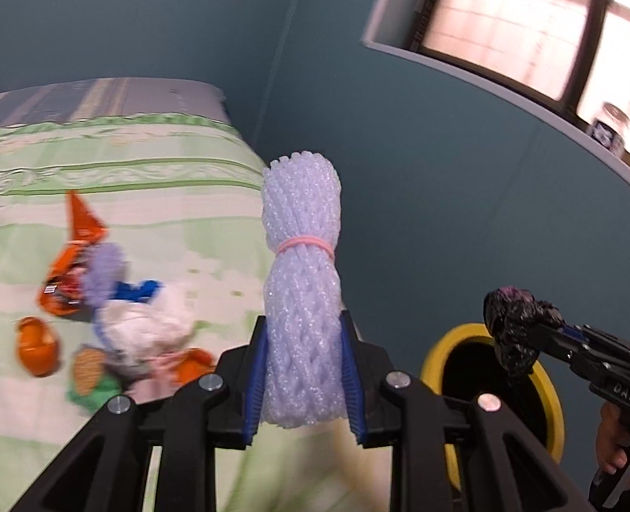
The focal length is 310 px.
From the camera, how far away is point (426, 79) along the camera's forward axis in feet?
2.095

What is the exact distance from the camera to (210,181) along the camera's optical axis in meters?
0.494

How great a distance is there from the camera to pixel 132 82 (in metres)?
1.063

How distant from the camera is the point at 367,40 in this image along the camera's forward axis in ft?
2.647

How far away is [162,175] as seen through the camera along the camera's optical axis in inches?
18.61

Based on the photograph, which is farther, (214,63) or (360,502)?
(214,63)

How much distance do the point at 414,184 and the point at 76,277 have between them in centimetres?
72.0

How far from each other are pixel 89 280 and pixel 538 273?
2.198 ft

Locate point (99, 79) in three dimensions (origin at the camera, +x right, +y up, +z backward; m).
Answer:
(-1.072, 0.884, -1.047)

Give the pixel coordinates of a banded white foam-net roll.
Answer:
(302, 269)

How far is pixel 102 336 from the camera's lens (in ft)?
0.668

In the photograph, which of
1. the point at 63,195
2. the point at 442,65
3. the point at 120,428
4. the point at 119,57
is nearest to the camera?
the point at 120,428

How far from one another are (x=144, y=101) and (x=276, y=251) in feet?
3.617

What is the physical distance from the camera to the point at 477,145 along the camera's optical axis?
0.552 m

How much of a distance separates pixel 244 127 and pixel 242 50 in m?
0.474

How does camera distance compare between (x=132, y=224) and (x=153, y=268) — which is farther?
(x=132, y=224)

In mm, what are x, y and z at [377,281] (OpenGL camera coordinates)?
(181, -73, -873)

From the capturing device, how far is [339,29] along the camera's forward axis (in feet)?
3.038
